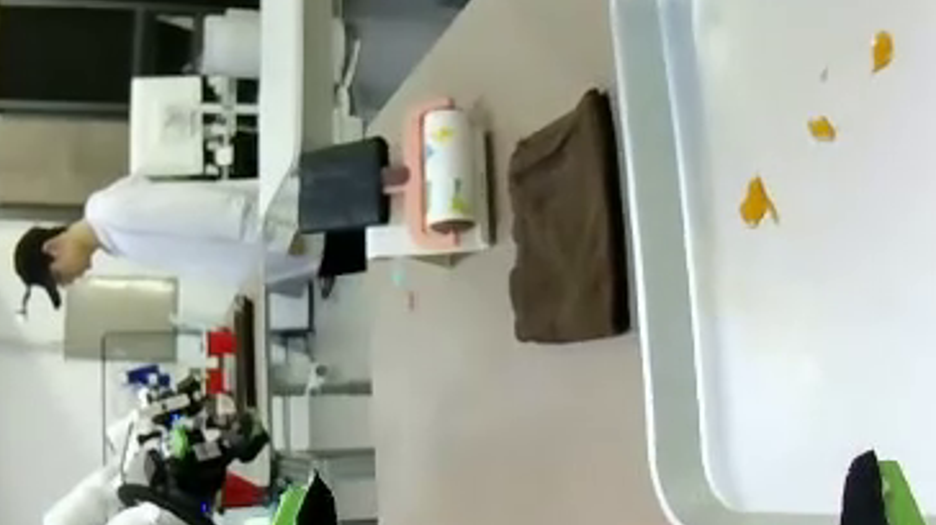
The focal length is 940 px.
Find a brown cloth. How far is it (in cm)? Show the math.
Position in the image: (567, 284)
Edges: (556, 119), (573, 340)
Size in the image = sqrt((573 - 556)^2 + (340 - 119)^2) = 222 px
Physical size ≈ 15.9 cm
Distance = focal length * physical size / size in the image = 940 * 15.9 / 222 = 67.3 cm
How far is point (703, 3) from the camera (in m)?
0.496
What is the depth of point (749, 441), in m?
0.447
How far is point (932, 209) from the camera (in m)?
0.334
